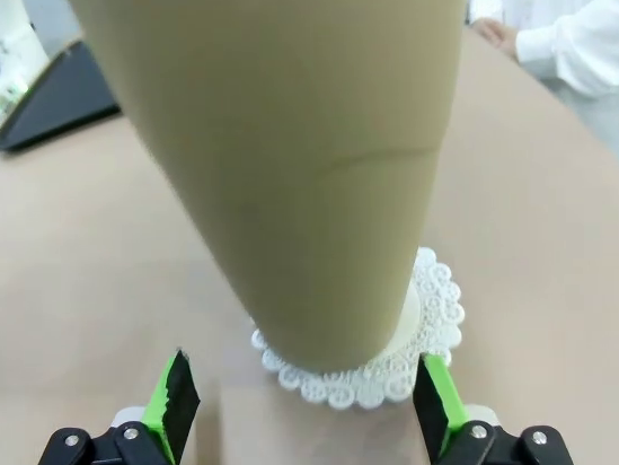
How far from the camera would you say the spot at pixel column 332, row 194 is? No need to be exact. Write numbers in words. three inches
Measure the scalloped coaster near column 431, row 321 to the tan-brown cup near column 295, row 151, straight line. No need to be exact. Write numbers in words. five inches
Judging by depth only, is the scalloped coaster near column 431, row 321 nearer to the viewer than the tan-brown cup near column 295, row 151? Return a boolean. false
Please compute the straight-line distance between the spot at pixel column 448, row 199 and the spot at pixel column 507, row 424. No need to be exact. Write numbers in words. five inches
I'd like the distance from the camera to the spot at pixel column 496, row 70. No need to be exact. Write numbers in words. twelve inches
